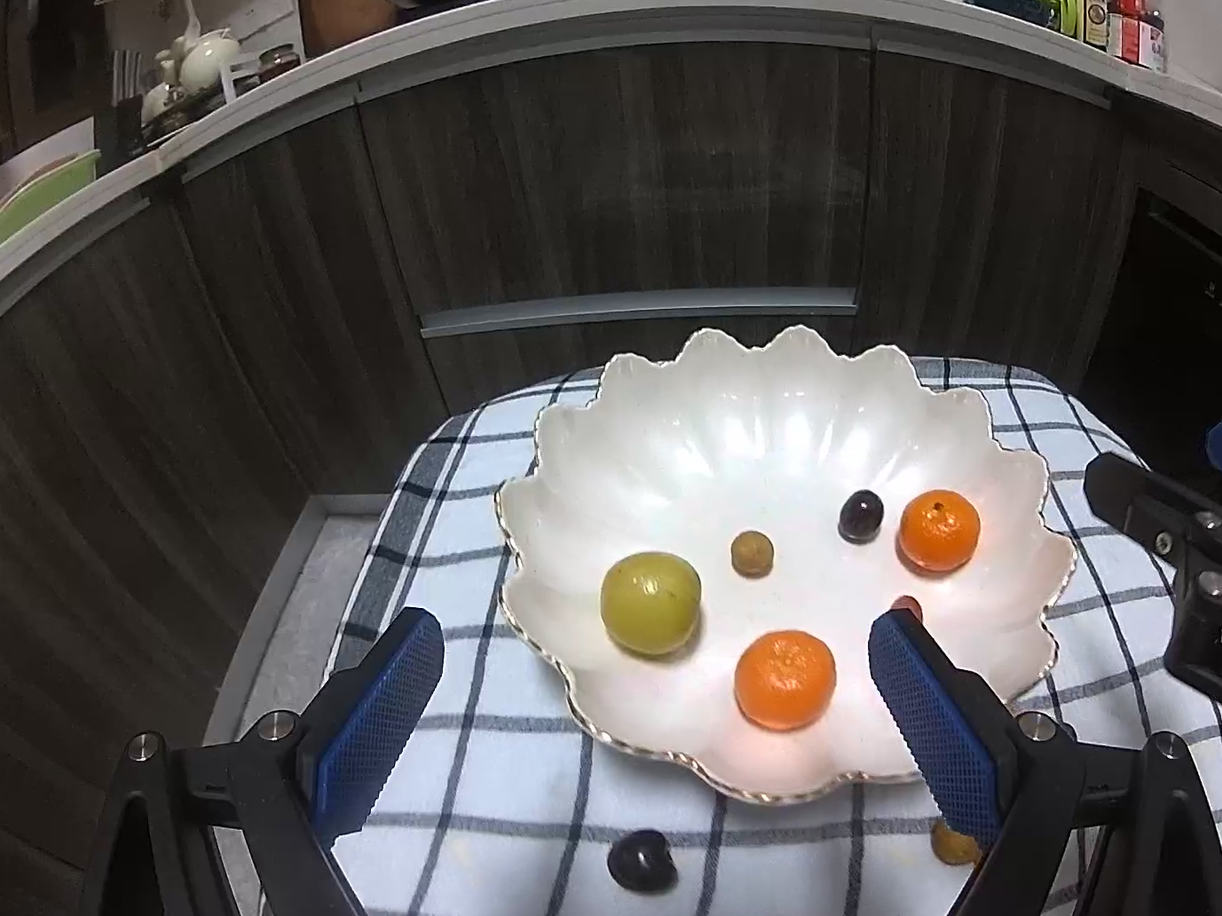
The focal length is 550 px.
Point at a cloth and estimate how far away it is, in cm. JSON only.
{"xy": [476, 868], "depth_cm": 18.1}
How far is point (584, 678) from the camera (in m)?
0.206
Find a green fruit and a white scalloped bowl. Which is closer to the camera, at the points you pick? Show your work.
Green fruit: at (650, 600), depth ≈ 23.1 cm
White scalloped bowl: at (713, 444), depth ≈ 34.9 cm
Compare the depths: 23.1 < 34.9
Answer: green fruit
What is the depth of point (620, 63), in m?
0.461
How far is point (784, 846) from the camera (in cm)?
18.6
